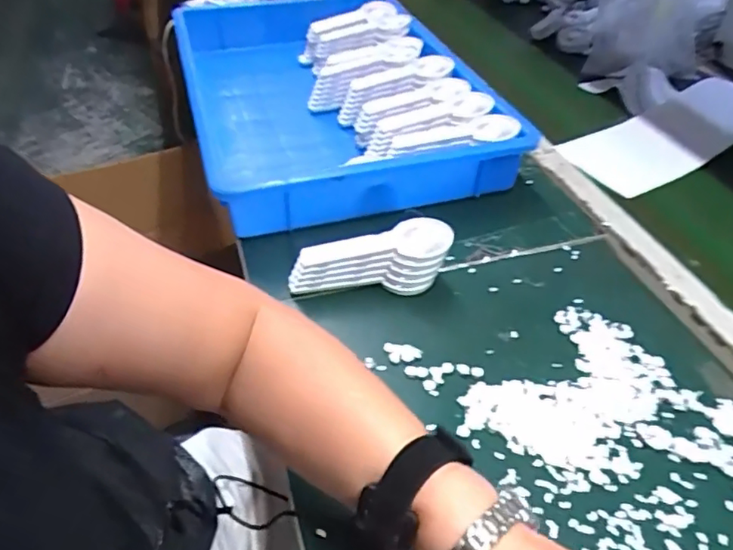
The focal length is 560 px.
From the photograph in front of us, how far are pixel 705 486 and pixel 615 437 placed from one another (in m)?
0.067

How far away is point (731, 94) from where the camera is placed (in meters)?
0.886

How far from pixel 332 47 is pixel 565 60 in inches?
18.91

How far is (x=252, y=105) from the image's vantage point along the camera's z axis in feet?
2.974

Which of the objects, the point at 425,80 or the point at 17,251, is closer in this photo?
the point at 17,251

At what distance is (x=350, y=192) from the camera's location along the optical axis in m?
0.614

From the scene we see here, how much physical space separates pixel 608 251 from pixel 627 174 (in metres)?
0.341

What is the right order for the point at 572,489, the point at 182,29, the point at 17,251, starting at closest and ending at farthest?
the point at 17,251 < the point at 572,489 < the point at 182,29

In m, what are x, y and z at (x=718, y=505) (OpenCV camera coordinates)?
(0.255, 0.167, 0.406)

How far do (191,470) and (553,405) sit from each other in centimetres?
30.7

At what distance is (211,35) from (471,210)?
640mm

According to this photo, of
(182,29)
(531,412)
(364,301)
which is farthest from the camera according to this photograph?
(182,29)

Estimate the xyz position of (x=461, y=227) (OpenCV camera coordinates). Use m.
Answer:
(0.107, -0.054, 0.630)

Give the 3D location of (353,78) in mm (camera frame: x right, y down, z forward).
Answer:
(-19, -285, 811)

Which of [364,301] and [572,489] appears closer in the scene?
[572,489]

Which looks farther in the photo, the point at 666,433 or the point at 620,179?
the point at 620,179

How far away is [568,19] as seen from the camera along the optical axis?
111.5 cm

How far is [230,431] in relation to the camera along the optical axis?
60.5 cm

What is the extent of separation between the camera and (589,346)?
0.510 meters

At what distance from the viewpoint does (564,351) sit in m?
0.510

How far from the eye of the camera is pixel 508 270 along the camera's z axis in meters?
0.593

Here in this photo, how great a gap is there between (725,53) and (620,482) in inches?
35.93

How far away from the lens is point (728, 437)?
0.444 meters
